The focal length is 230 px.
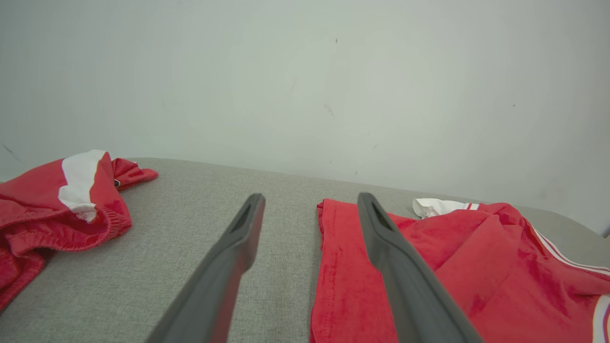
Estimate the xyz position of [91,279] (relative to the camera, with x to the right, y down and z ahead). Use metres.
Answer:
(-0.172, 0.093, 0.182)

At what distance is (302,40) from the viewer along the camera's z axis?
0.541 meters

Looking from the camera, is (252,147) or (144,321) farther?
(252,147)

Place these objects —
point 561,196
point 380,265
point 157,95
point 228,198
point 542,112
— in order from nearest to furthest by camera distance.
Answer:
1. point 380,265
2. point 228,198
3. point 157,95
4. point 542,112
5. point 561,196

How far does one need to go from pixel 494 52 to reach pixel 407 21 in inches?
10.06

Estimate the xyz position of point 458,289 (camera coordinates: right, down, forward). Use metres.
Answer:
(0.129, 0.104, 0.191)

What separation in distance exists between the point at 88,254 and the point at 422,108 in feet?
2.343

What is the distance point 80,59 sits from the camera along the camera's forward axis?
1.706 ft

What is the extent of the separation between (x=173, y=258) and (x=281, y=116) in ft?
1.509

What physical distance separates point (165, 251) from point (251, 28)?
0.493m

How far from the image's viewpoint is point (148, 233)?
235 mm

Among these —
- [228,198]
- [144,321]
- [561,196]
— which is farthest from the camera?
[561,196]

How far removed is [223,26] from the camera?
0.516 meters

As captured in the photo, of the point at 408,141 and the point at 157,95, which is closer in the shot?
the point at 157,95

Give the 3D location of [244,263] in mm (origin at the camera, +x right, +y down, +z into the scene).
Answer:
(-20, 34, 80)

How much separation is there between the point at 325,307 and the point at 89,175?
0.264 metres

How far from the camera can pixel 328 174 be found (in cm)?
70.6

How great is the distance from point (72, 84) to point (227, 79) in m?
0.373

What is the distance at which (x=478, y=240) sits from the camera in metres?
0.237

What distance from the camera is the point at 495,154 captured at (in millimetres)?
725

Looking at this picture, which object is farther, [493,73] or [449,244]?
[493,73]

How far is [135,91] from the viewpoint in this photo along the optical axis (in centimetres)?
56.3

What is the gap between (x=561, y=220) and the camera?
1.592ft
